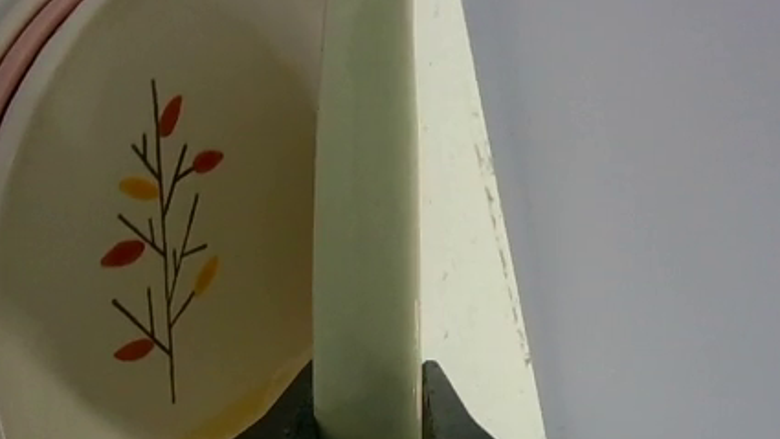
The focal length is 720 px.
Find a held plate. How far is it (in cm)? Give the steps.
Position in the image: (371, 177)
Edge pixels: (314, 295), (419, 295)
Span in pixels = 419 - 314 = 105 px
True span ≈ 1.6 cm
Distance from the camera = focal length × true span / span in pixels = 720 × 1.6 / 105 = 11.0 cm
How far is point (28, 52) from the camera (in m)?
0.164
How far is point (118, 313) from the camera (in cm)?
18.3
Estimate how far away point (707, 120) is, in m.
0.450
